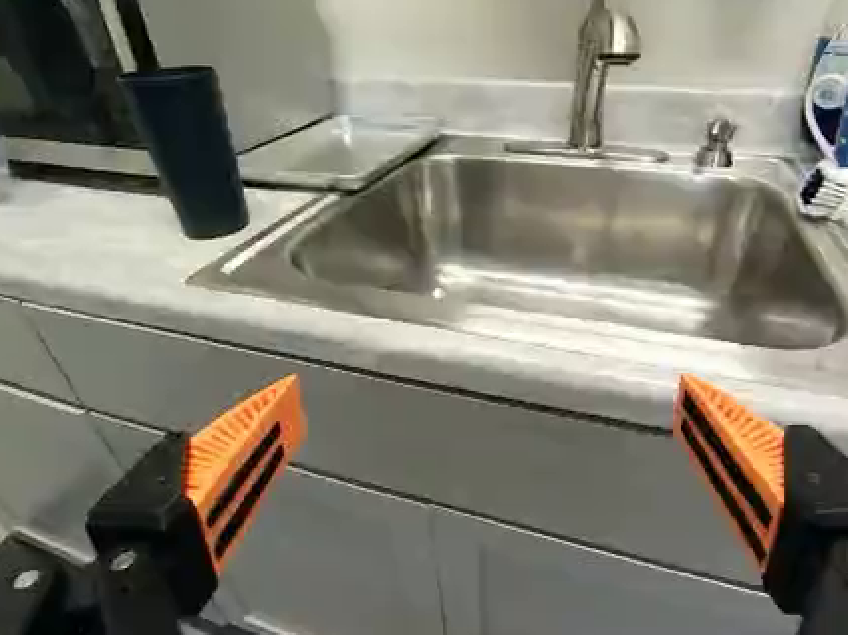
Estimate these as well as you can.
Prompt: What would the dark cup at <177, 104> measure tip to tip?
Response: 17 cm or so.

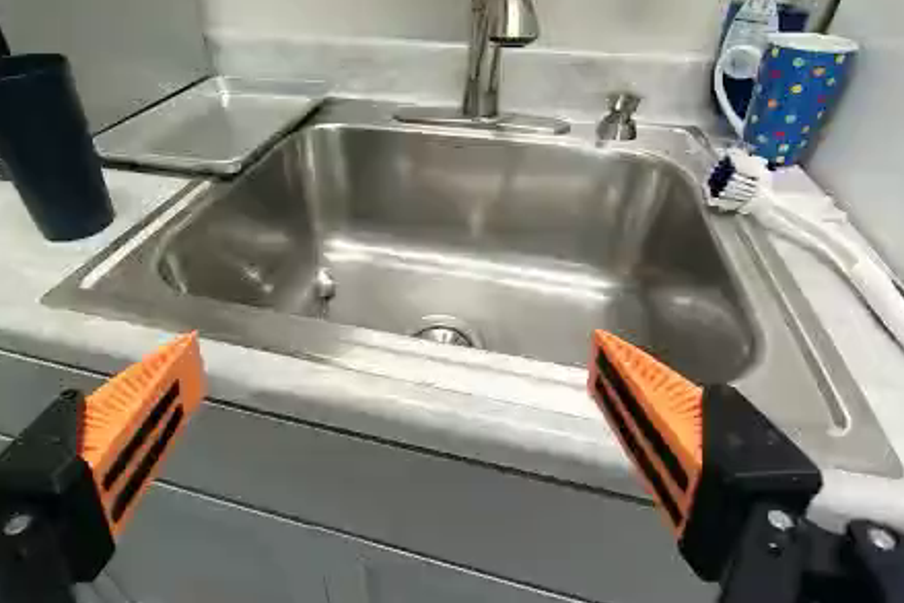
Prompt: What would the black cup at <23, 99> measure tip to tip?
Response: 18 cm or so.

